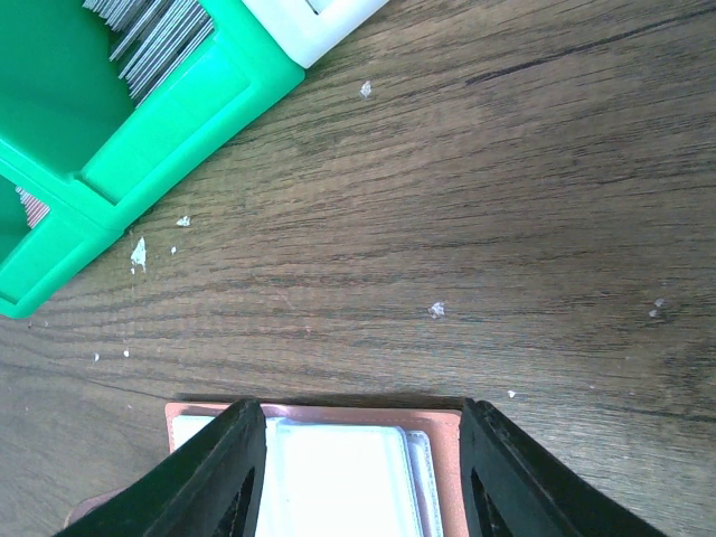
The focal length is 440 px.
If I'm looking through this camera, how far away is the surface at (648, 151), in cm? 11.7 cm
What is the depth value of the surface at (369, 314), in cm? 16.4 cm
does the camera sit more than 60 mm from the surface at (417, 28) yes
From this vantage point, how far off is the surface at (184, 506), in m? 0.056 m
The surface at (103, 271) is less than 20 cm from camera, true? no
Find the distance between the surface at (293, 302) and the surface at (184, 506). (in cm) 12.9 cm
